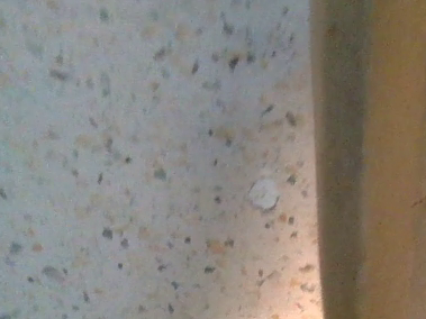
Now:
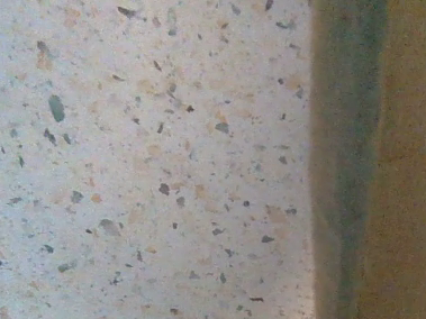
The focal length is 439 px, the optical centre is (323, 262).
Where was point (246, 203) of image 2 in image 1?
[187, 240]
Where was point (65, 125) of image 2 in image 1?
[0, 180]
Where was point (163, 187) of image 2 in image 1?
[106, 231]
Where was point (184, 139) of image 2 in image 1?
[124, 187]
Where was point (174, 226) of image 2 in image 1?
[120, 266]
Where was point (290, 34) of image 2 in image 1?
[216, 92]
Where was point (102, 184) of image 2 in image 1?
[43, 234]
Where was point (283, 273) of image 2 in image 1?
[226, 297]
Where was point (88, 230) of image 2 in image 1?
[30, 279]
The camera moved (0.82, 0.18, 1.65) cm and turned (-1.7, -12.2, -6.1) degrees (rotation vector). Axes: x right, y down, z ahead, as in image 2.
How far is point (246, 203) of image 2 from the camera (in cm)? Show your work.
Match in image 1: (187, 240)
Lens distortion: small
Corrected for the turn = (187, 240) rotated by (1.7, 12.2, 6.1) degrees = (288, 219)
Parallax in x = 288 - 246 = 42 px
Pixels from centre = 288 - 323 = -35 px
Depth = (focal length · move right - pixels from centre · move ahead) / parallax = (439 · 0.82 - (-35) · 1.65) / 42 = (359.98 - (-57.75)) / 42 = 417.73 / 42 = 9.9 cm
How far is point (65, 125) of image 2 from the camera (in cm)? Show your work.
Match in image 1: (0, 180)
Lens distortion: too large to triangulate
Depth by eye ≈ 9.9 cm
